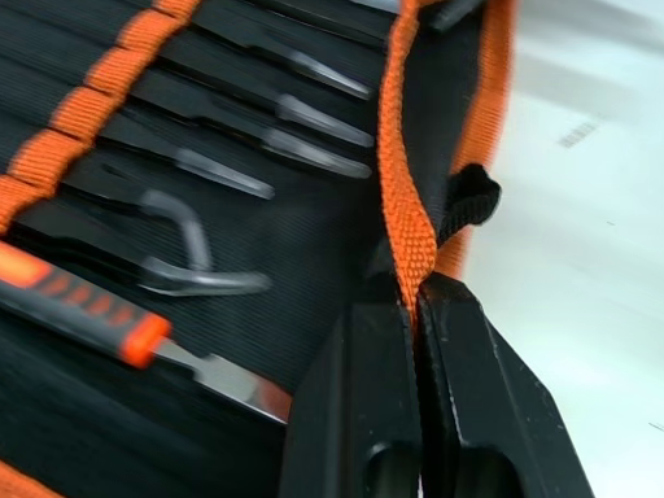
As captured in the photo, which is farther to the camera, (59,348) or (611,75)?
(611,75)

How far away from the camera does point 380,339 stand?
69 mm

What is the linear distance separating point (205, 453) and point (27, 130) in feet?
0.282

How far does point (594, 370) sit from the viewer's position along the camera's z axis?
122 millimetres

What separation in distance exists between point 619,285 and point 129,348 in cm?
12.2

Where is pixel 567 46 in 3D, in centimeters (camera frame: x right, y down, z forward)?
(8.5, -7.3, 17.6)

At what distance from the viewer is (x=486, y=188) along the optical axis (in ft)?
0.391

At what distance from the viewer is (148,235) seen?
0.117m

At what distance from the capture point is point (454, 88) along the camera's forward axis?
0.135 m

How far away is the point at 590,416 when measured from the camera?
0.116 m

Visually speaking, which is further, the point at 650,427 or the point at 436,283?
the point at 650,427

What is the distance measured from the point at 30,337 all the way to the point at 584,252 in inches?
5.25

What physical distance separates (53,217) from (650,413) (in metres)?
0.144

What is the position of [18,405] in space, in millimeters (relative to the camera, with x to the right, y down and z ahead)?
(-52, 26, 88)

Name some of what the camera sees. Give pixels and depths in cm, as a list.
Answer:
- small black strap (468, 197): 11.4 cm

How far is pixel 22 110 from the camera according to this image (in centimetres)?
12.4

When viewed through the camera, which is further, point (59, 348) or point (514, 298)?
point (514, 298)

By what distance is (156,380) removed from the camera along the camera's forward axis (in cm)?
9.8
